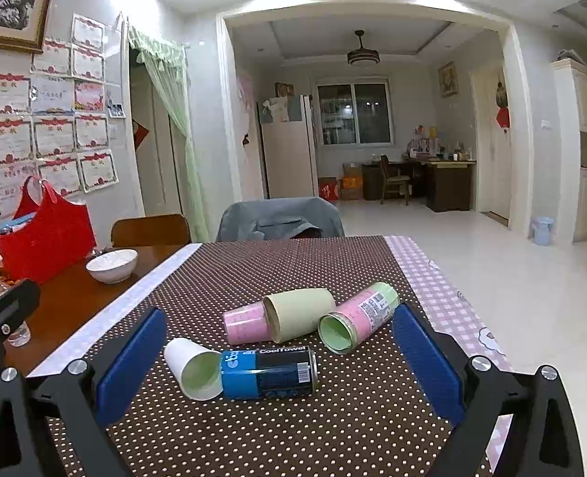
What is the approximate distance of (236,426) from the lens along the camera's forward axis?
27.6cm

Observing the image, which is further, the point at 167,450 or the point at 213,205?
the point at 213,205

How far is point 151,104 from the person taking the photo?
83.53 inches

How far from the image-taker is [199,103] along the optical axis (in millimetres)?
2277

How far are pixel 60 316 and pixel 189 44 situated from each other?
8.658ft

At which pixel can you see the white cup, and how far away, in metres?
(192, 368), 0.311 metres

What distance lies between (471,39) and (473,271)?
3269 mm

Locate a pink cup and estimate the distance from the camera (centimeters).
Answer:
[245, 323], 41.3 centimeters

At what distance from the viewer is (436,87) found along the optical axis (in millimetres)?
4083

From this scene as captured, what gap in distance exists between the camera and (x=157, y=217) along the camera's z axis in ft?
3.708

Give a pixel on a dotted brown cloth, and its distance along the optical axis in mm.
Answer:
(279, 447), 245 mm

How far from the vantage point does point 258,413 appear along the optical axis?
29.7cm

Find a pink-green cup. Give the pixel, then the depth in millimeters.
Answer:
(359, 317), 381 millimeters

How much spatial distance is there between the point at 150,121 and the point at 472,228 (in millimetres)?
3624

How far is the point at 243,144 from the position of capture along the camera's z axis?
2780 mm

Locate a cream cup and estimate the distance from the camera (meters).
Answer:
[302,313], 0.417 meters

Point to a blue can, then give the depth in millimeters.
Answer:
(270,373), 298 millimeters

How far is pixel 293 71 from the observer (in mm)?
4411

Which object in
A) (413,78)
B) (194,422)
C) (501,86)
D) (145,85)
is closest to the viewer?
(194,422)

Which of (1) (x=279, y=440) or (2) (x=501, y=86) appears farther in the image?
(2) (x=501, y=86)

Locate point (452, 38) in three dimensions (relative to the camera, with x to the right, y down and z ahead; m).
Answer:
(2.310, -2.780, 2.749)

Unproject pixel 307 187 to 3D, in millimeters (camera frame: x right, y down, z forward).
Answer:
(200, -739, 4023)

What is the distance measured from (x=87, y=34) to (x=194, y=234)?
1992 mm
